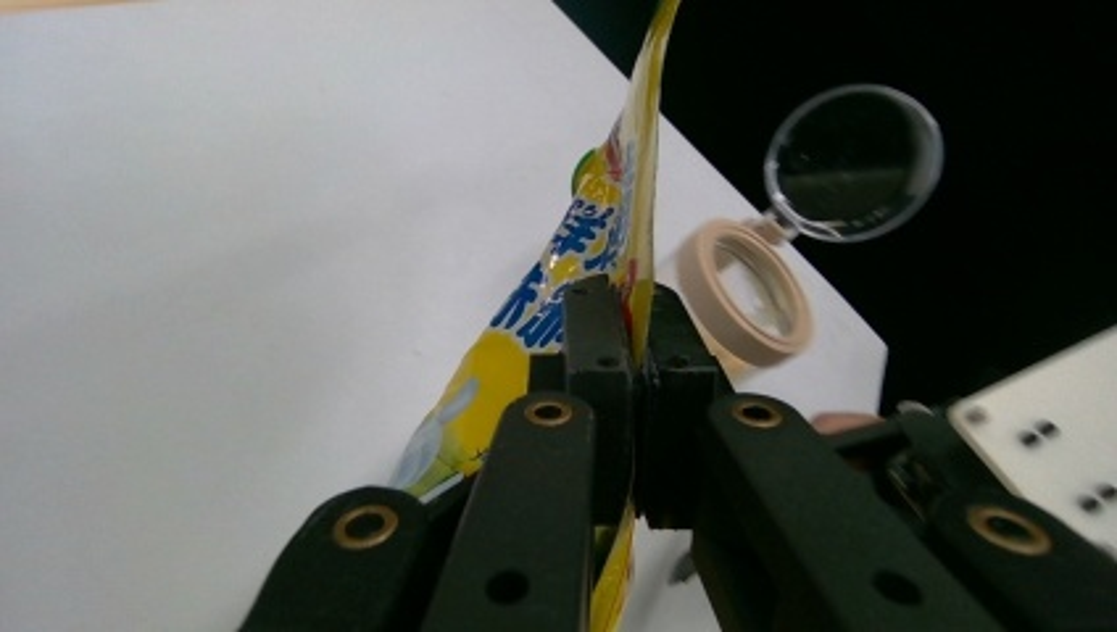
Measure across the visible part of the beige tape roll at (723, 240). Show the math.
Actual size ≈ 7.4 cm
Opposite edges: (703, 228), (782, 359)
Apparent size = sqrt((782 - 703)^2 + (359 - 228)^2) = 153 px
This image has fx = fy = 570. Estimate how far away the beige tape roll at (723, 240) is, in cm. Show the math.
Distance from the camera = focal length * actual size / apparent size = 570 * 7.4 / 153 = 27.6 cm
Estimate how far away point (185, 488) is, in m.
0.192
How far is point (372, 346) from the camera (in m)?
0.258
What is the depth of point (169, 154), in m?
0.251
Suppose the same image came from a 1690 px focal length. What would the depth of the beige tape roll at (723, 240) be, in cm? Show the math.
Distance from the camera = focal length * actual size / apparent size = 1690 * 7.4 / 153 = 81.7 cm
